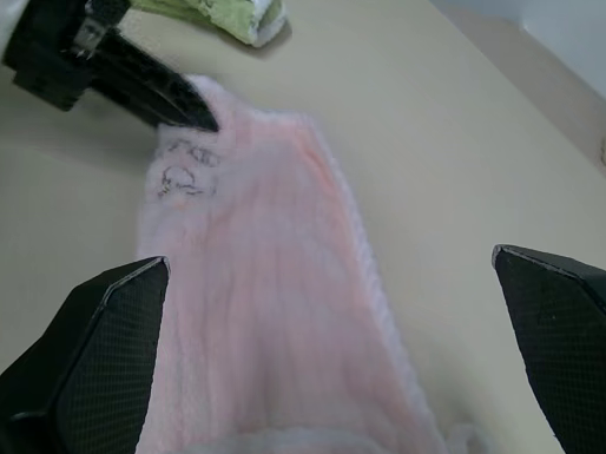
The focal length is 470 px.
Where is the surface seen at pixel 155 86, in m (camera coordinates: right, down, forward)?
(-0.075, -0.071, 0.236)

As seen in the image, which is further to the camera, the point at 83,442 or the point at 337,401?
the point at 337,401

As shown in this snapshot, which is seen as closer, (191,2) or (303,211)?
(303,211)

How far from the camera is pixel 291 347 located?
0.655 ft

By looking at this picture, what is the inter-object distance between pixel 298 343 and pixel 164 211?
0.311 feet

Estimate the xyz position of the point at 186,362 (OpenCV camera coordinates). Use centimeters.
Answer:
(-4.6, 5.4, 18.3)

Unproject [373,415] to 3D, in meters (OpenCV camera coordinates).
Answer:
(0.028, 0.075, 0.183)

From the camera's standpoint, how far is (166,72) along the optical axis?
0.240 meters

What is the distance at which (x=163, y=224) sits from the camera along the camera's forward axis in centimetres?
22.7

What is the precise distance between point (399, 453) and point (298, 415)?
0.133ft

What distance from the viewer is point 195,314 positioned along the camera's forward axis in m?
0.200

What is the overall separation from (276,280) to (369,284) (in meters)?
0.051

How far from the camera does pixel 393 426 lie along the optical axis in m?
0.183

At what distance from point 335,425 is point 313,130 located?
19.8 cm

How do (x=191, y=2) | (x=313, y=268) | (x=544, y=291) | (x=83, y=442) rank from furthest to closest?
1. (x=191, y=2)
2. (x=313, y=268)
3. (x=544, y=291)
4. (x=83, y=442)

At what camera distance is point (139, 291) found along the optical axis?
3.35 inches

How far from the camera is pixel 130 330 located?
7.9cm

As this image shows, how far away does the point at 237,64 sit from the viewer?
37.6 cm

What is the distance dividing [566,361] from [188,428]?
129 millimetres

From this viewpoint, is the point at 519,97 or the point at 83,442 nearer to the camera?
the point at 83,442

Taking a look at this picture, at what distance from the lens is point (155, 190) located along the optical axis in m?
0.240

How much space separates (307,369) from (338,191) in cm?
12.1

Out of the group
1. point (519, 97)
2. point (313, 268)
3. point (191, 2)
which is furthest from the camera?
point (519, 97)
